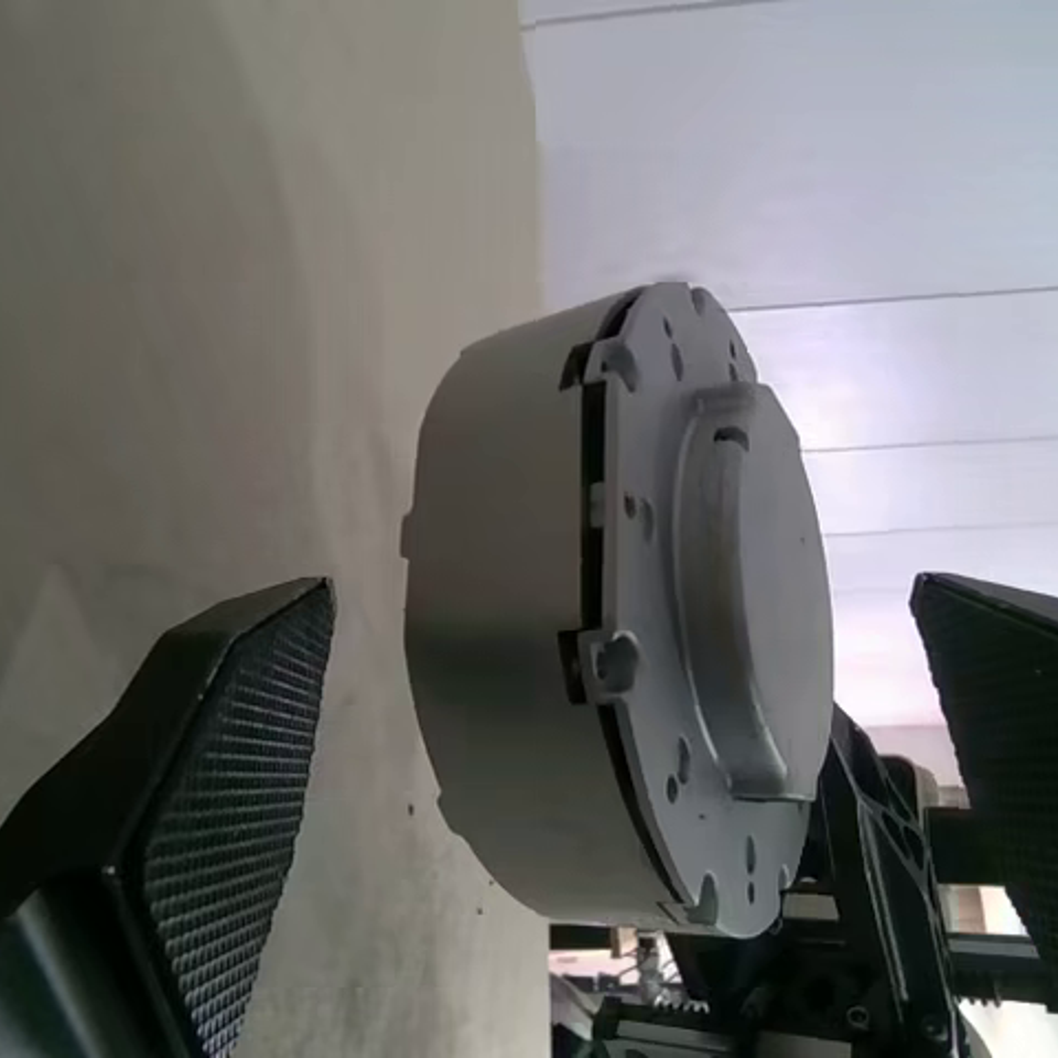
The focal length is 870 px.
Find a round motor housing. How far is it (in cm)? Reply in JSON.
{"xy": [616, 633], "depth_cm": 8.2}
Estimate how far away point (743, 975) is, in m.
0.17
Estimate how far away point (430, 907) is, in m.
0.23
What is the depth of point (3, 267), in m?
0.10
